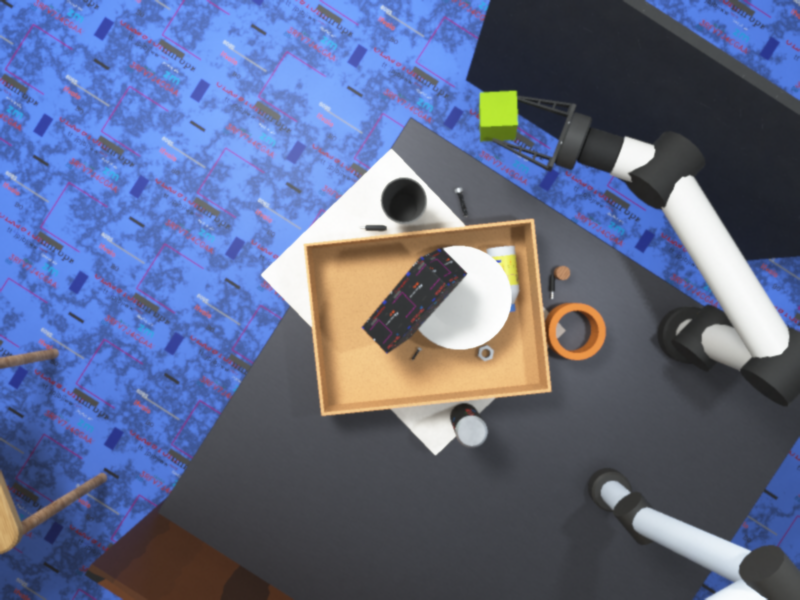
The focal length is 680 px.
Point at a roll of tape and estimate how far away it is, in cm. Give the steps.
Pixel: (594, 336)
Edges: (545, 331), (605, 331)
Apparent size = 605 − 545 = 60 px
Physical size ≈ 10.6 cm
Distance from the camera = focal length × physical size ÷ apparent size = 680 × 10.6 ÷ 60 = 120.1 cm
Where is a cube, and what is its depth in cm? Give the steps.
Pixel: (498, 116)
Edges: (497, 92), (499, 139)
Apparent size = √((499 − 497)² + (139 − 92)²) = 47 px
Physical size ≈ 7.0 cm
Distance from the camera = focal length × physical size ÷ apparent size = 680 × 7.0 ÷ 47 = 101.3 cm
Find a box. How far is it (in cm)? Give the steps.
Pixel: (414, 299)
Edges: (375, 341), (451, 257)
Apparent size = √((451 − 375)² + (341 − 257)²) = 113 px
Physical size ≈ 18.6 cm
Distance from the camera = focal length × physical size ÷ apparent size = 680 × 18.6 ÷ 113 = 111.9 cm
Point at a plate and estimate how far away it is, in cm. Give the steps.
Pixel: (471, 303)
Edges: (455, 348), (484, 253)
Apparent size = √((484 − 455)² + (348 − 253)²) = 99 px
Physical size ≈ 17.4 cm
Distance from the camera = focal length × physical size ÷ apparent size = 680 × 17.4 ÷ 99 = 119.5 cm
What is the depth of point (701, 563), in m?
0.880
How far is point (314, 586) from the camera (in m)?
1.260
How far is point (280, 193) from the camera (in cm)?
192.5
